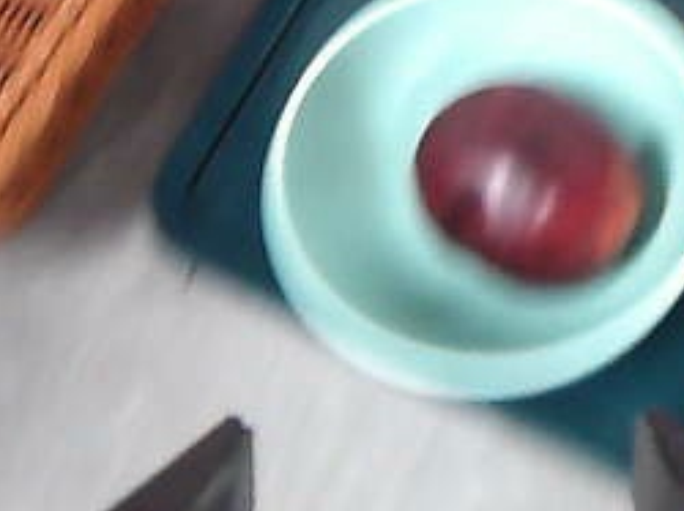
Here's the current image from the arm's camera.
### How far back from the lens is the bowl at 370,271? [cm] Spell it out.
thirty-four centimetres

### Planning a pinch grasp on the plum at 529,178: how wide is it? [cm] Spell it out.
six centimetres

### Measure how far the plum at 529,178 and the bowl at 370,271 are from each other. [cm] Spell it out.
six centimetres

